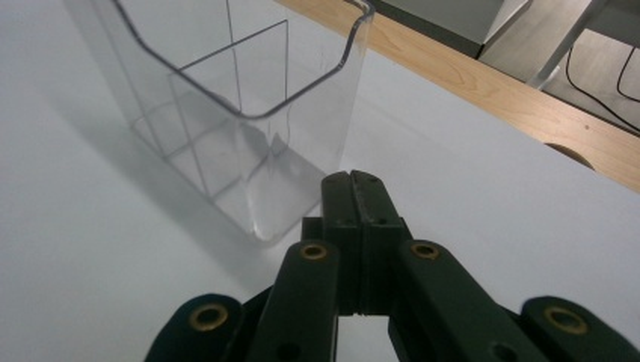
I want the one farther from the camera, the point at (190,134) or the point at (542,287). The point at (542,287) is more distant.
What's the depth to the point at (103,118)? Close to 8.1 in.
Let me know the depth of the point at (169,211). It's 6.7 in away.
